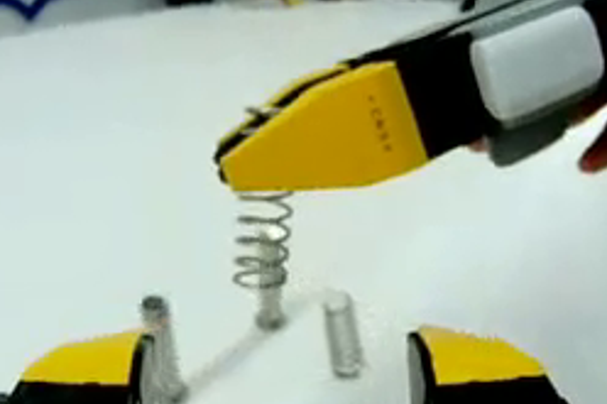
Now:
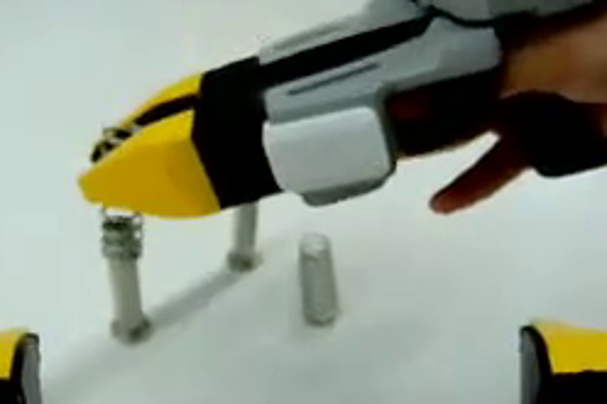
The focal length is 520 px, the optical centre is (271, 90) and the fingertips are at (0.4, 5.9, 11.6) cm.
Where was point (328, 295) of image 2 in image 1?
[353, 349]
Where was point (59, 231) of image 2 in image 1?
[92, 307]
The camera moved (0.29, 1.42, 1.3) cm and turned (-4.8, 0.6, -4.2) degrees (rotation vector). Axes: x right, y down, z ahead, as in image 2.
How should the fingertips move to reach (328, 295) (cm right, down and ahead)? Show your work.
Match in image 1: (353, 349)
Lens distortion: too large to triangulate
Depth by eye ≈ 22.3 cm
Right of the camera ≈ 2.6 cm
Down from the camera ≈ 9.4 cm
Offset = (right, down, depth) - fingertips = (2.6, 9.4, 22.3) - (0.4, 5.9, 11.6) = (2.2, 3.5, 10.7) cm
Between the fingers? no
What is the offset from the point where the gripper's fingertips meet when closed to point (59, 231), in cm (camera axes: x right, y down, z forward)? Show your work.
Match in image 1: (92, 307)
Lens distortion: too large to triangulate
Depth by eye ≈ 25.5 cm
Right of the camera ≈ -11.3 cm
Down from the camera ≈ 7.5 cm
Offset = (right, down, depth) - fingertips = (-11.3, 7.5, 25.5) - (0.4, 5.9, 11.6) = (-11.7, 1.6, 13.9) cm
Between the fingers? no
